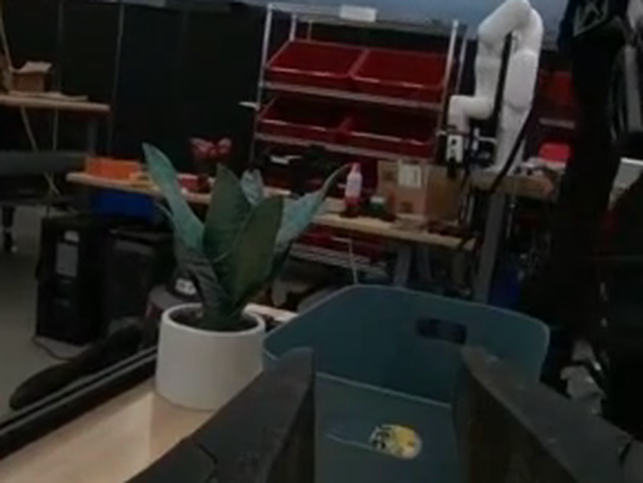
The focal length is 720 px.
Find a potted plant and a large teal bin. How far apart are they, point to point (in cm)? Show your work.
Potted plant: pixel (232, 245), depth ≈ 64.4 cm
Large teal bin: pixel (386, 334), depth ≈ 69.7 cm
Difference across the image ≈ 16.4 cm
Depth difference = 69.7 - 64.4 = 5.3 cm
Total distance = √(difference across the image² + depth difference²) = √(16.4² + 5.3²) = 17.2 cm
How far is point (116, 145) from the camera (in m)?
4.364
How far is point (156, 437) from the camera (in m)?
0.591
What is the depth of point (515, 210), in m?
2.733
